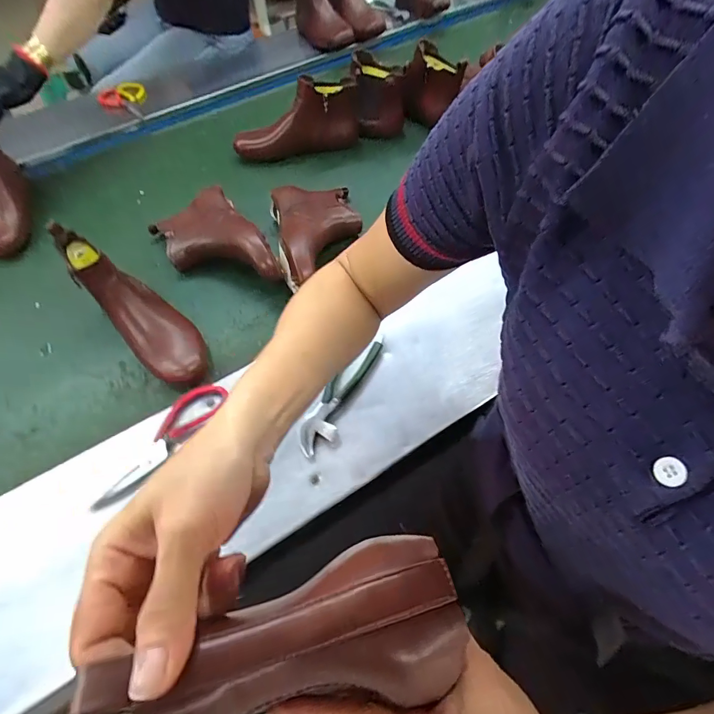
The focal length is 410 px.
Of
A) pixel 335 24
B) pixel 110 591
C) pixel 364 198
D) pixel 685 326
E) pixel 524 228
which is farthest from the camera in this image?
pixel 335 24

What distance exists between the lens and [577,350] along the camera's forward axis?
19.9 centimetres

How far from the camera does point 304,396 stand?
0.938 feet

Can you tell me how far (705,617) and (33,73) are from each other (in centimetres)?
118.8

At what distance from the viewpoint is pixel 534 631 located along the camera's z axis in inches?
16.94

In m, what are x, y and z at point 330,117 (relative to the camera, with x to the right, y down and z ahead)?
(-0.054, -0.485, 0.828)

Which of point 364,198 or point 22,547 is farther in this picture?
point 364,198

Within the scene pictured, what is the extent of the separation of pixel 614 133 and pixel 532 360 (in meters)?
0.110

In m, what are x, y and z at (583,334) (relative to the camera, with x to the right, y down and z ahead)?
(0.110, -0.011, 0.198)

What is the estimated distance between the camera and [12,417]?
23.87 inches

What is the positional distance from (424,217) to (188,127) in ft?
3.178

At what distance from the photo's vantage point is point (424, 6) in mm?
1128

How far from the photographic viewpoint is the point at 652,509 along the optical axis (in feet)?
0.606

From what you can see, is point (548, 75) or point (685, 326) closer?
point (685, 326)

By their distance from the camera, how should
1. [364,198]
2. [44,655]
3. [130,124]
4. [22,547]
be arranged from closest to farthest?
1. [44,655]
2. [22,547]
3. [364,198]
4. [130,124]

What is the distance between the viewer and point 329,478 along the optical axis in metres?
0.494

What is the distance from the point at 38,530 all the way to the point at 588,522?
22.15 inches

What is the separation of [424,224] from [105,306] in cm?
51.0

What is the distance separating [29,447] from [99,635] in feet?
1.717

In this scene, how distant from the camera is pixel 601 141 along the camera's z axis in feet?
0.589

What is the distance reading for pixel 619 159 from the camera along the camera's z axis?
0.565ft

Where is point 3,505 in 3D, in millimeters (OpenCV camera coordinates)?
(-421, 177, 487)

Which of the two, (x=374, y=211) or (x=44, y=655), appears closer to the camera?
(x=44, y=655)
